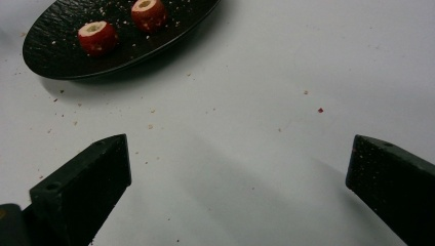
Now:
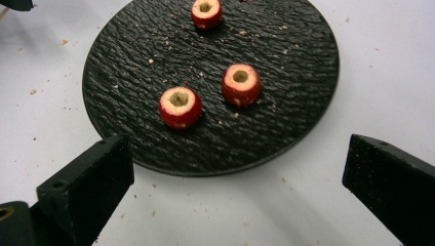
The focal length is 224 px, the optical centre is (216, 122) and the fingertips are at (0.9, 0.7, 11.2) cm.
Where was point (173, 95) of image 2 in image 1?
[89, 27]
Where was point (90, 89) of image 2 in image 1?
[29, 45]
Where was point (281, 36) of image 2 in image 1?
out of view
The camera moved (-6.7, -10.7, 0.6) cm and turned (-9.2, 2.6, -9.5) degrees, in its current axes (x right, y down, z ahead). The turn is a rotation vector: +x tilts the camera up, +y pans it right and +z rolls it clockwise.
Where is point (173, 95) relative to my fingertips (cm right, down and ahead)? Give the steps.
Same point in image 1: (89, 27)
Lens distortion: small
Without the rotation = (89, 27) rotated by (9.2, -2.6, 9.5) degrees = (85, -46)
Disparity in y = -46 - 95 = -141 px
Pixels from centre = -46 - 122 = -168 px
Depth = (focal length * move down - pixels from centre * move ahead) / disparity = (224 * (-10.7) - (-168) * 0.6) / (-141) = (-2396.8 - (-100.8)) / (-141) = -2296 / (-141) = 16.3 cm
Right of the camera = (x - centre x) * depth / focal length = (173 - 216) * 16.3 / 224 = -3.1 cm
Down from the camera = (y - centre y) * depth / focal length = (95 - 122) * 16.3 / 224 = -2.0 cm
Offset = (right, down, depth) - fingertips = (-3.1, -2.0, 16.3) - (0.9, 0.7, 11.2) = (-4.0, -2.7, 5.1) cm
Would the fingertips close on that exact spot? no
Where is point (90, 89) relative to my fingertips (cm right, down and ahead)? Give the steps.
Same point in image 1: (29, 45)
Lens distortion: small
Without the rotation = (29, 45) rotated by (9.2, -2.6, 9.5) degrees = (14, -38)
Disparity in y = -38 - 89 = -127 px
Pixels from centre = -38 - 122 = -160 px
Depth = (focal length * move down - pixels from centre * move ahead) / disparity = (224 * (-10.7) - (-160) * 0.6) / (-127) = (-2396.8 - (-96)) / (-127) = -2300.8 / (-127) = 18.1 cm
Right of the camera = (x - centre x) * depth / focal length = (90 - 216) * 18.1 / 224 = -10.2 cm
Down from the camera = (y - centre y) * depth / focal length = (89 - 122) * 18.1 / 224 = -2.7 cm
Offset = (right, down, depth) - fingertips = (-10.2, -2.7, 18.1) - (0.9, 0.7, 11.2) = (-11.1, -3.4, 6.9) cm
Would the fingertips close on that exact spot? no
